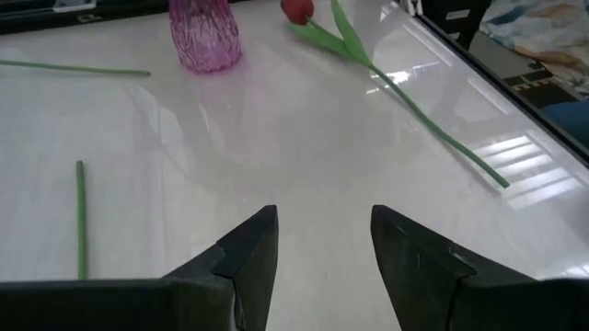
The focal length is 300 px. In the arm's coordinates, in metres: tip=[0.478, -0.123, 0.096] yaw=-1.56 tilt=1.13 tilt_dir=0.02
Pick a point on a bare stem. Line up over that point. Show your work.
Bare stem: at (82, 216)
Going straight down, the gripper lands at: (318, 307)
Error right in the picture: about -0.164 m
Error up in the picture: about 0.060 m
Picture right, in the arm's axes = (cos(yaw), sin(yaw)) = (cos(-1.56), sin(-1.56)) = (0.011, -1.000)
Picture up, in the arm's axes = (-sin(yaw), cos(yaw)) = (1.000, 0.011)
Move = error right * picture right + error up * picture up = -0.164 * (0.011, -1.000) + 0.060 * (1.000, 0.011) = (0.058, 0.165) m
Target = tip + move = (0.478, -0.123) + (0.058, 0.165) = (0.536, 0.042) m
Distance to move = sqrt(0.058^2 + 0.165^2) = 0.175 m
Already lined up (within 0.02 m)? 0.175 >= 0.02, so no
